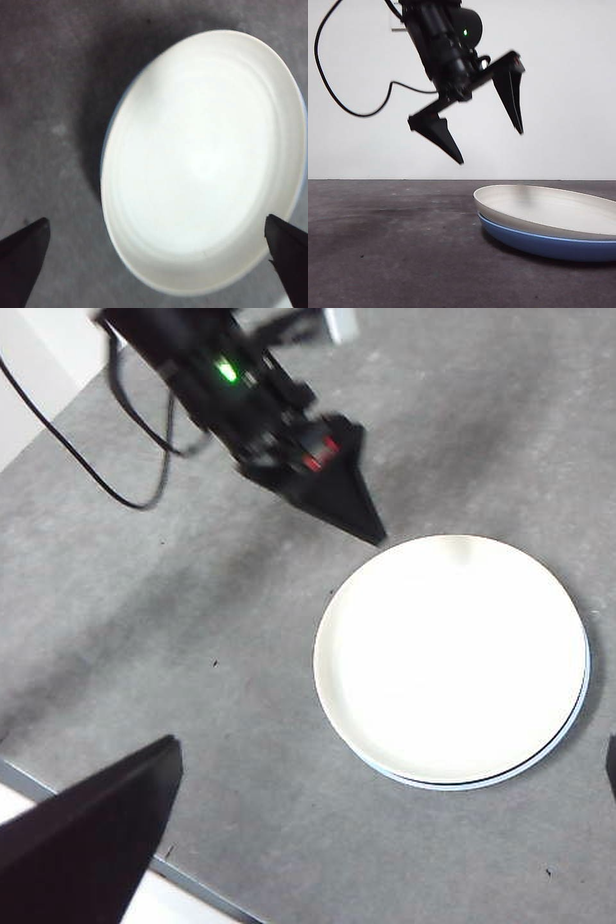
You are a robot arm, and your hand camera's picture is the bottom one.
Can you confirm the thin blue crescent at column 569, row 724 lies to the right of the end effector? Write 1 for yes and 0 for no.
1

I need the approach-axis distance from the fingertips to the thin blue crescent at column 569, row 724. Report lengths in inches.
Close to 9.5 inches.

